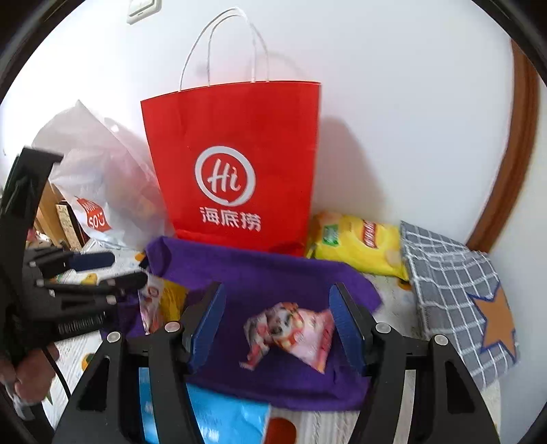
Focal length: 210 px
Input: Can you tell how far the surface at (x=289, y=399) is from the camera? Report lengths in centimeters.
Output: Depth: 16.3 cm.
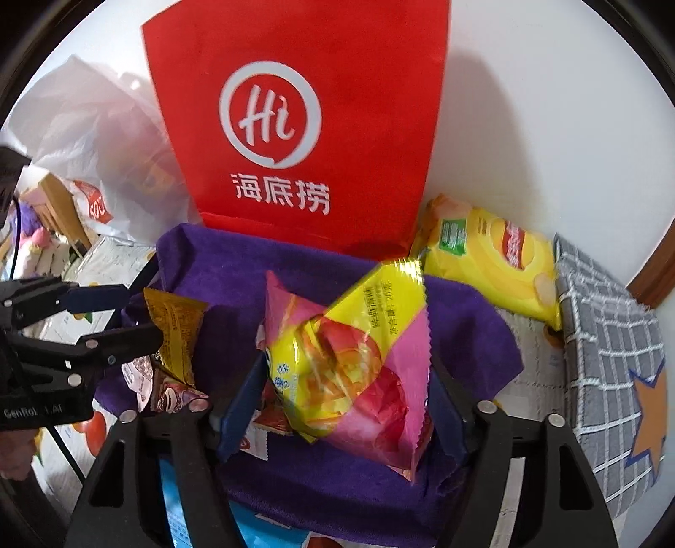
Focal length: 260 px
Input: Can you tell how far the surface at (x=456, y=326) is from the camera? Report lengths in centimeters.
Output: Depth: 19.9 cm.
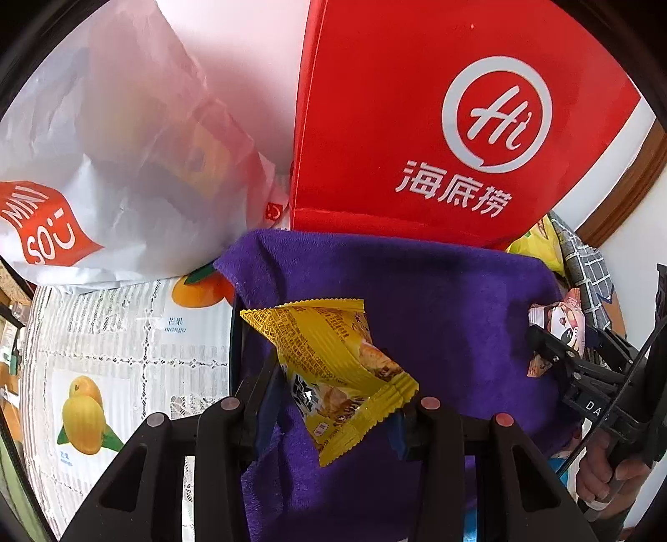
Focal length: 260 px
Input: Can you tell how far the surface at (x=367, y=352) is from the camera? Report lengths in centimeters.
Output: Depth: 8.9 cm.
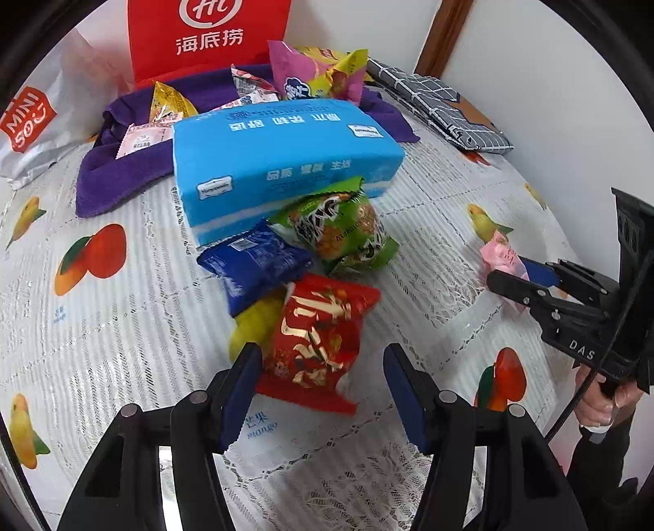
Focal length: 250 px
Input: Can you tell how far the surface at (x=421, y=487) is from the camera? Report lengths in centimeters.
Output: Depth: 10.8 cm.
